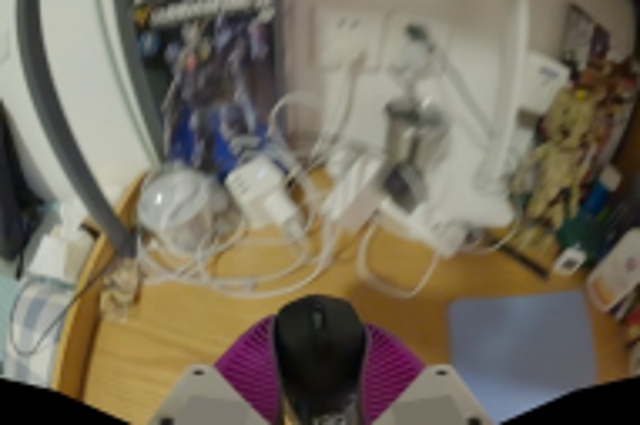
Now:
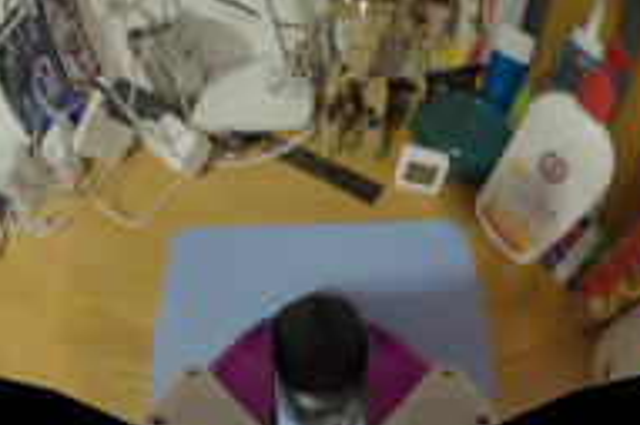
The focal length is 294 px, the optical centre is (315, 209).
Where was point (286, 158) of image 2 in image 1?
[501, 250]
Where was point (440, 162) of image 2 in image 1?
[581, 258]
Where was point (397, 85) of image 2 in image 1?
hidden
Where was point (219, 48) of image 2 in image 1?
[428, 139]
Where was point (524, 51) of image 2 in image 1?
[614, 183]
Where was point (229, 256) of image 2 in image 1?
[492, 319]
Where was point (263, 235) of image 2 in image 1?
[506, 304]
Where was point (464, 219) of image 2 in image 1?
[582, 289]
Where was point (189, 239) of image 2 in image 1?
[462, 309]
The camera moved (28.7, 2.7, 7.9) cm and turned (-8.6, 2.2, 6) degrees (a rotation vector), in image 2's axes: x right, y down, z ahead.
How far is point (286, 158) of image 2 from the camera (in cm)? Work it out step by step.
In image 1: (501, 250)
Lens distortion: too large to triangulate
Depth ≈ 29.4 cm
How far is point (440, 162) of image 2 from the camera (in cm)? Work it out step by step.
In image 1: (581, 258)
Lens distortion: too large to triangulate
Depth ≈ 23.6 cm
